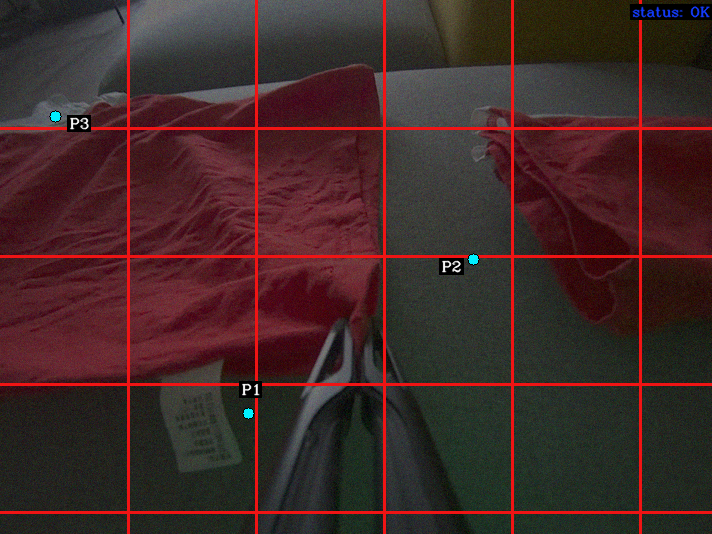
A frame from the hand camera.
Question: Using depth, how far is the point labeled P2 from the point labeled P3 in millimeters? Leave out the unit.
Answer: 459

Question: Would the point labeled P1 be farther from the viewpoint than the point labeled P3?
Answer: No.

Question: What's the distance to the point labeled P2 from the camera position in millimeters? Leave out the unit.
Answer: 200

